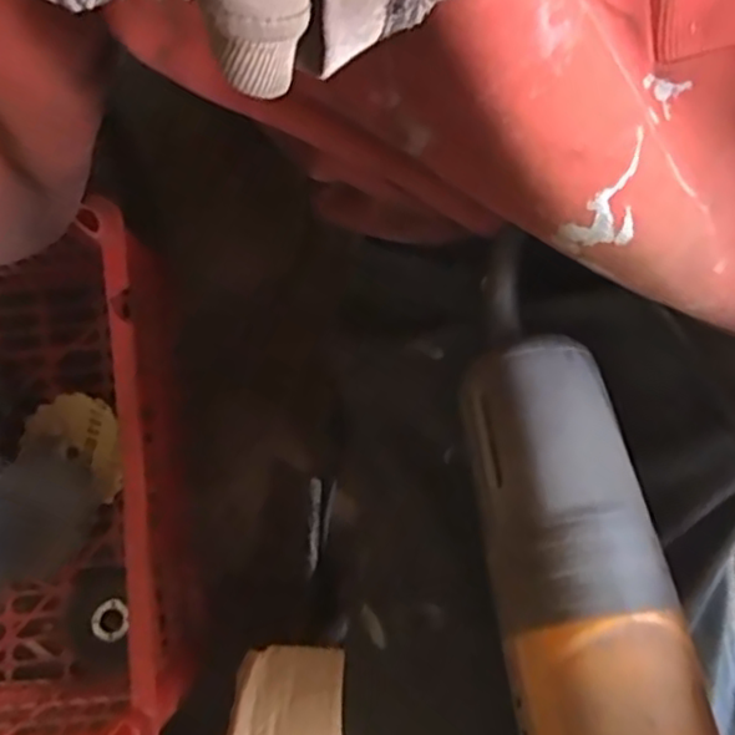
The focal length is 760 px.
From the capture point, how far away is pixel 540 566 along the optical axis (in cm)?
24.6

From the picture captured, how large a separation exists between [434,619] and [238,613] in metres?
0.292

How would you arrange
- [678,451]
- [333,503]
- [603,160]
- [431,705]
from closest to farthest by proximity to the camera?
[603,160], [431,705], [678,451], [333,503]

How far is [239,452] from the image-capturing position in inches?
23.28

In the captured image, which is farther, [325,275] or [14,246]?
[325,275]

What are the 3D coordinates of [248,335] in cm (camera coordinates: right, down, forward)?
(-9.7, -2.6, 62.0)

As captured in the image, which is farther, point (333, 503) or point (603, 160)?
point (333, 503)

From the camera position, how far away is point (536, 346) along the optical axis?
0.913ft

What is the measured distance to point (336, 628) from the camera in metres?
0.529

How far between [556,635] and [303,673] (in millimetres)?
280

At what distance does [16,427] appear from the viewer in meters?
0.550

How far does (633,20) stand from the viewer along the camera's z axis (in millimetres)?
213

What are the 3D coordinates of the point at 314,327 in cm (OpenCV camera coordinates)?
(-4.4, -3.4, 63.1)

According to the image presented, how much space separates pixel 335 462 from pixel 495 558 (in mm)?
340

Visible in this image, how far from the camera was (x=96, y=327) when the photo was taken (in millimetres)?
562

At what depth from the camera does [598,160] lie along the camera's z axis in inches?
8.10

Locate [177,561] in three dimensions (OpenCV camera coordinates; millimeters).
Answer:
(-137, 140, 548)

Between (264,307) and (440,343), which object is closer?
(440,343)

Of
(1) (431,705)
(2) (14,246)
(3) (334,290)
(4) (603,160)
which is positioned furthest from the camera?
(3) (334,290)

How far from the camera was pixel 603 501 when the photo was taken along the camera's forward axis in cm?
25.0

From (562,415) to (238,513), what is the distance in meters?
0.362

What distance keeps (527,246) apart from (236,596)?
0.358m

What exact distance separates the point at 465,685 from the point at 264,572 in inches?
12.20
